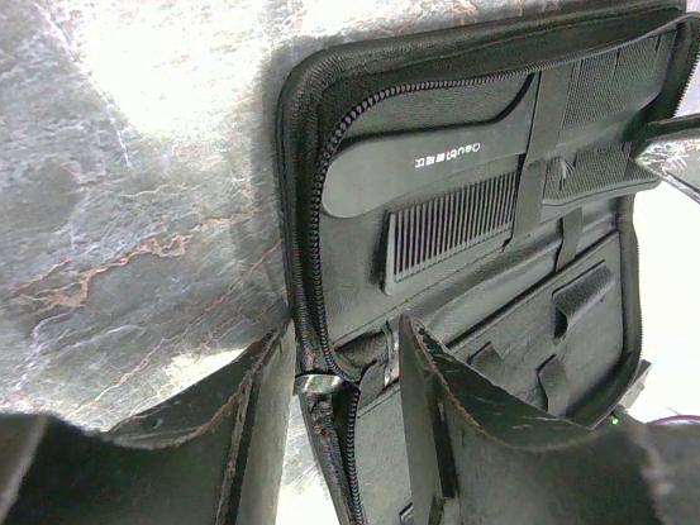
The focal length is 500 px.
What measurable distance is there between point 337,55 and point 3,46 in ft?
0.213

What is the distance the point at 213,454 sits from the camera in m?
0.062

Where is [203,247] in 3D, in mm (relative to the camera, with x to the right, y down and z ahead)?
(-35, -4, 120)

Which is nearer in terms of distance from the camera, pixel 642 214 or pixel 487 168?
pixel 487 168

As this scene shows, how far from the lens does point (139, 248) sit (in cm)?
10.9

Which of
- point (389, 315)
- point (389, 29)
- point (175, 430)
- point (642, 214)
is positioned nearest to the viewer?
point (175, 430)

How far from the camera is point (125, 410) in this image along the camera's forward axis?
0.412 ft

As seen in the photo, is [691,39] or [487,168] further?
[691,39]

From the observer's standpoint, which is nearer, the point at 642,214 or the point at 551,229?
the point at 551,229

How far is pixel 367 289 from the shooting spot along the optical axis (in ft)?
0.513

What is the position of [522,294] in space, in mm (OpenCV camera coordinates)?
(79, 15, 227)

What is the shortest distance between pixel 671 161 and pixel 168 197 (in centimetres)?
22.7

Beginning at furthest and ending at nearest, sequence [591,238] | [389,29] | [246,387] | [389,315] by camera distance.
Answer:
[591,238] → [389,315] → [389,29] → [246,387]

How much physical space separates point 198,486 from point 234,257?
3.03 inches

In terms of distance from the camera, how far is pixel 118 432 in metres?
0.070

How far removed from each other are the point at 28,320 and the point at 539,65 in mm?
156

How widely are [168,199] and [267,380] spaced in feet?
0.147

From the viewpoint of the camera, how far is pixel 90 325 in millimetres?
109

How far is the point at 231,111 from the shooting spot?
10.9 cm

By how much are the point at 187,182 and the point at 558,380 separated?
22.4 cm

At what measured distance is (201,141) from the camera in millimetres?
107

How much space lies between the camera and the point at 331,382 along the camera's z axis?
16.0 centimetres

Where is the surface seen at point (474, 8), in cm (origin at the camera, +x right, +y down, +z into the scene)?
(3.6, -7.4, 14.3)
